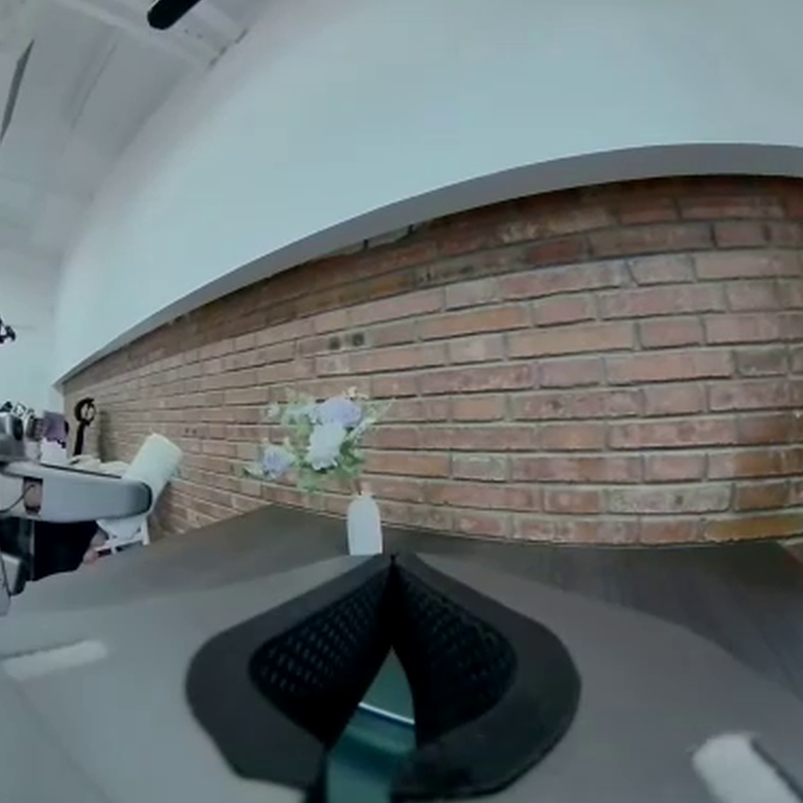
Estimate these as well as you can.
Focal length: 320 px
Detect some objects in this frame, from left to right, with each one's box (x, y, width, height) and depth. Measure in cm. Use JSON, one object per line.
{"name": "artificial flower bouquet", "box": [246, 389, 143, 102], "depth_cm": 47.6}
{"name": "white vase", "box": [348, 491, 34, 64], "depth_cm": 54.6}

